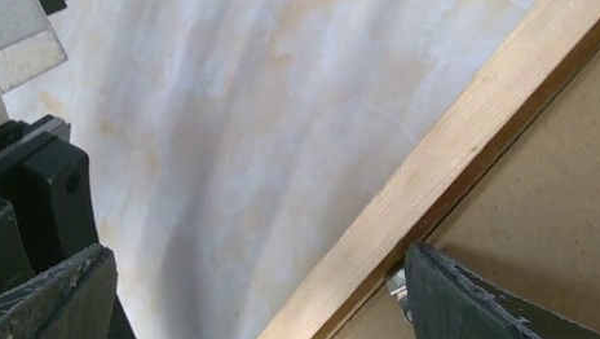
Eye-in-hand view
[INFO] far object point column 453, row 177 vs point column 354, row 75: point column 354, row 75
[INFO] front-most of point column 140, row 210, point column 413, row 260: point column 413, row 260
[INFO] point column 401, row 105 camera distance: 6.9 in
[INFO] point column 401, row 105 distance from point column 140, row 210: 6.2 in
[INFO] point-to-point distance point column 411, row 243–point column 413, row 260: 0.3 in
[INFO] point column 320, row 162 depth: 7.7 in
